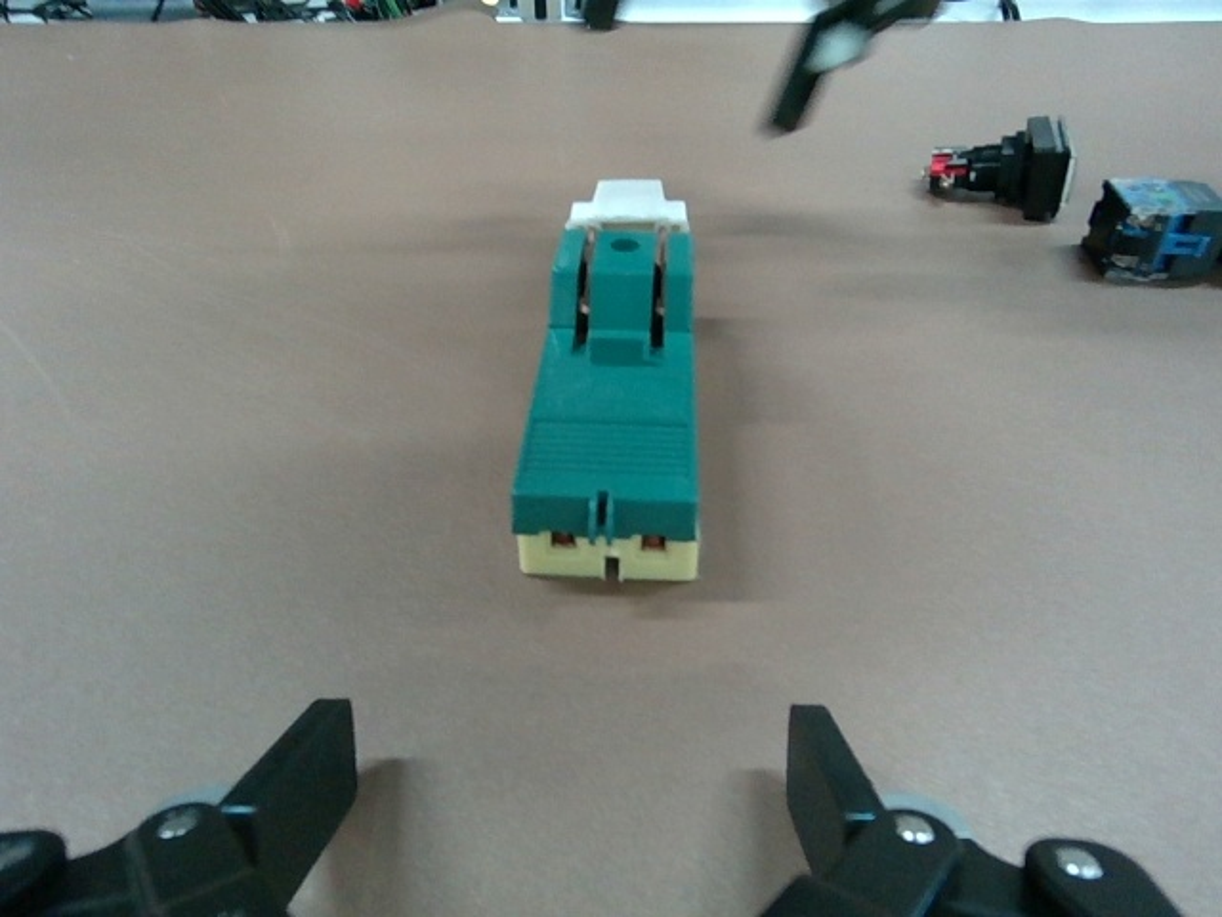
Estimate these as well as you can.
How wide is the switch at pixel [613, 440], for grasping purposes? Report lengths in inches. 1.7
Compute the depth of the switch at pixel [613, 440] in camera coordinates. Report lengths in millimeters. 179
